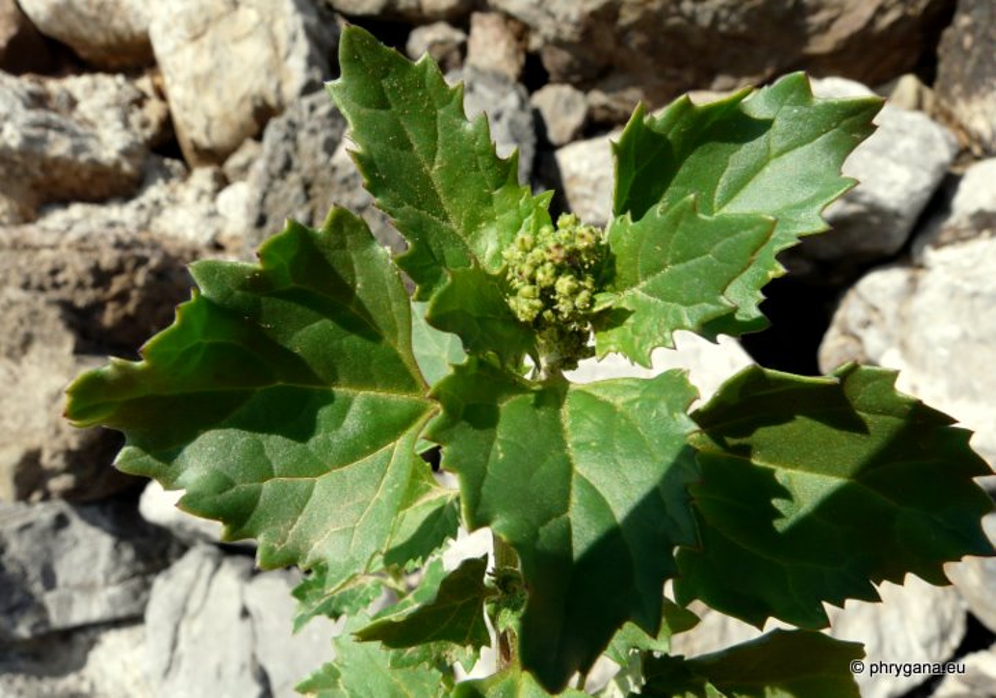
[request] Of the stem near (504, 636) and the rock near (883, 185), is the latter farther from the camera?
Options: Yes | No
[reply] Yes
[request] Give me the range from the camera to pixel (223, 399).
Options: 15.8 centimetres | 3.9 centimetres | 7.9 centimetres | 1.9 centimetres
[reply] 15.8 centimetres
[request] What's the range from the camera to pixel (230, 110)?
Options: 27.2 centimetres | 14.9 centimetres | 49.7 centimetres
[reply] 49.7 centimetres
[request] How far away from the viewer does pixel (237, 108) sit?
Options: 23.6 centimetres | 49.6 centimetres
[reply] 49.6 centimetres
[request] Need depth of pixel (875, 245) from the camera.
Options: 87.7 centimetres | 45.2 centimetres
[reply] 45.2 centimetres
